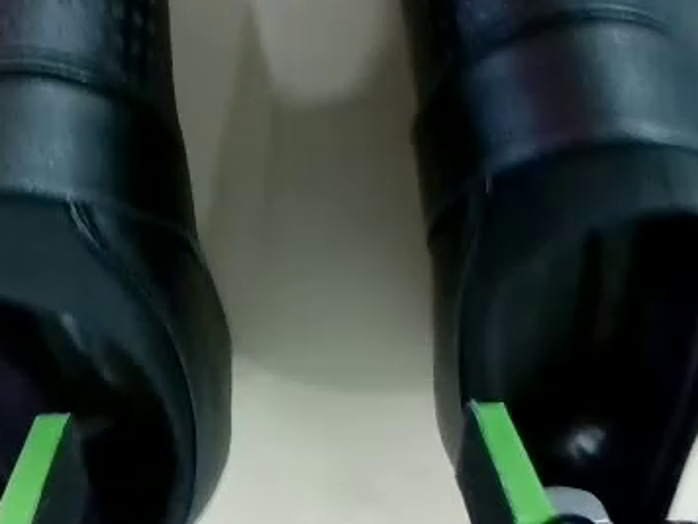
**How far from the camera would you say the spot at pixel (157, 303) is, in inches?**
5.3 inches

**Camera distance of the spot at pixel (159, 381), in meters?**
0.138 meters

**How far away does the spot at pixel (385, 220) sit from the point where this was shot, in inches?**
8.8 inches

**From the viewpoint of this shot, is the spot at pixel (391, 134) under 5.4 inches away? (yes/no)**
no

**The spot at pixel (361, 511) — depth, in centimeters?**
29.0 centimeters

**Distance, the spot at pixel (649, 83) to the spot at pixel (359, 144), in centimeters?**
10.6 centimeters

